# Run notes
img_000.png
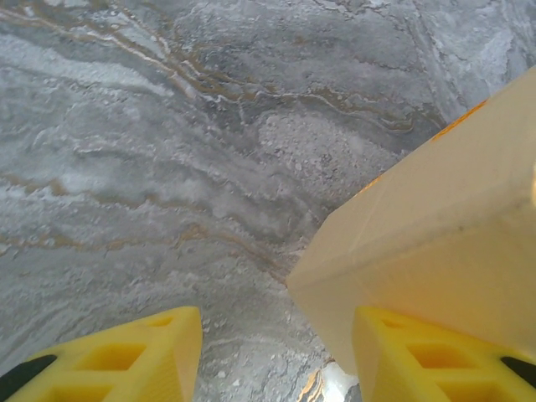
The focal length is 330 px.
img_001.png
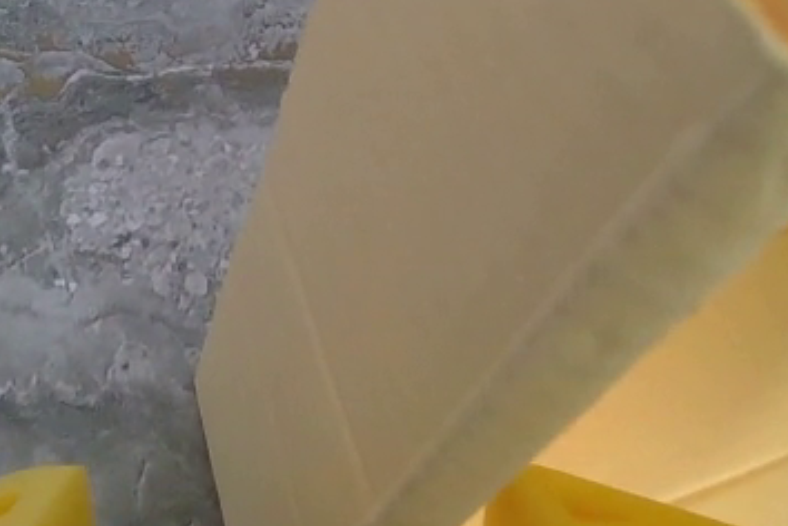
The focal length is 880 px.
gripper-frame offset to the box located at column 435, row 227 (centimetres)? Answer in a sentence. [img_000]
Relative to the gripper's fingertips, the box located at column 435, row 227 is positioned 3 cm right, 4 cm up and 1 cm back.
